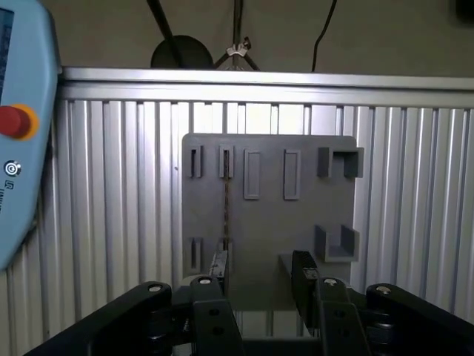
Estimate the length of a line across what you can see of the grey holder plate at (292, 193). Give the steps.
Real size ≈ 21.3 cm
Edges: (272, 136), (272, 308)
Size in the image = 308 - 136 = 172 px
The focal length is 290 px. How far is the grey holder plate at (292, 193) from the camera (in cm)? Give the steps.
Distance from the camera = focal length × real size / size in the image = 290 × 21.3 / 172 = 35.9 cm
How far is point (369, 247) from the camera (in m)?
0.366
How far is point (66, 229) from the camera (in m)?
0.349
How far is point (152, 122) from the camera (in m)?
0.343
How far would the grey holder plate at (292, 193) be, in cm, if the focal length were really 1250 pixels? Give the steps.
Distance from the camera = focal length × real size / size in the image = 1250 × 21.3 / 172 = 154.8 cm
